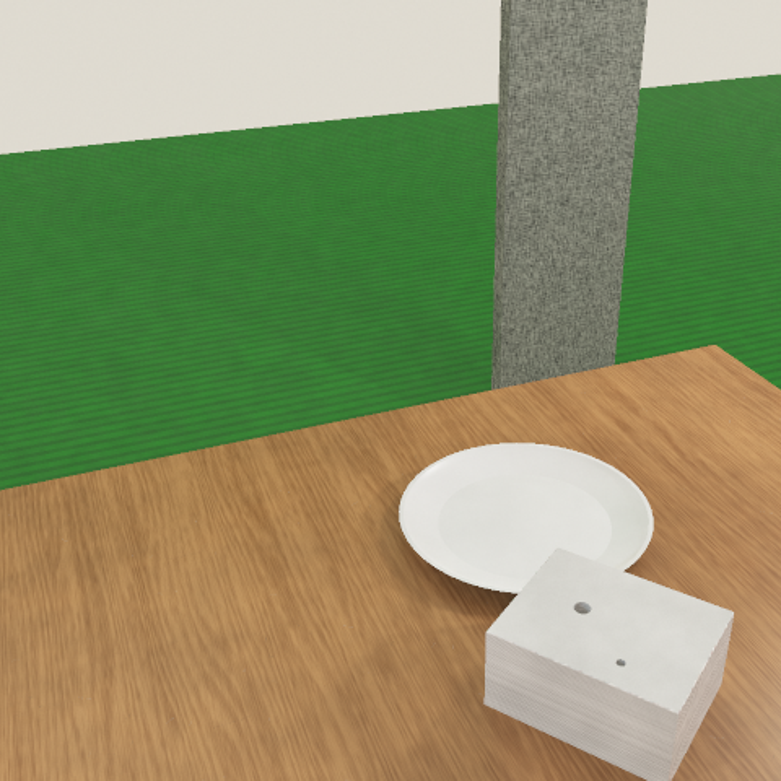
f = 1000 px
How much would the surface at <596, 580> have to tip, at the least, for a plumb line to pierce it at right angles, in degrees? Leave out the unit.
0
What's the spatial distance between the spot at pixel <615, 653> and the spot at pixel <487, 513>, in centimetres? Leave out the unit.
20.2
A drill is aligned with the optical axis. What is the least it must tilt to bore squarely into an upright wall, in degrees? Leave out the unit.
29
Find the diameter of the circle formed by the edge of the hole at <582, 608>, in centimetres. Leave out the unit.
1.0
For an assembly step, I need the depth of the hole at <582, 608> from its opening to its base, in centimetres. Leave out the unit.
0.6
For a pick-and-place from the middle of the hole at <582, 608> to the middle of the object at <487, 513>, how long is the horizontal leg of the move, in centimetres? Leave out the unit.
14.4
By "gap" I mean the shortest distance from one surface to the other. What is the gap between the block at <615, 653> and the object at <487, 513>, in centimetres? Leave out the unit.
0.5
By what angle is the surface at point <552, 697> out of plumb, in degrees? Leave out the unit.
0
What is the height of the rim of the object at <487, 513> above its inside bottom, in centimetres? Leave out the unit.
1.1
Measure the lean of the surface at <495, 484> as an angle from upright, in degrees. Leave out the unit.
89
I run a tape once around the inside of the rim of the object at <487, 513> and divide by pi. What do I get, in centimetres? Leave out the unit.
16.6
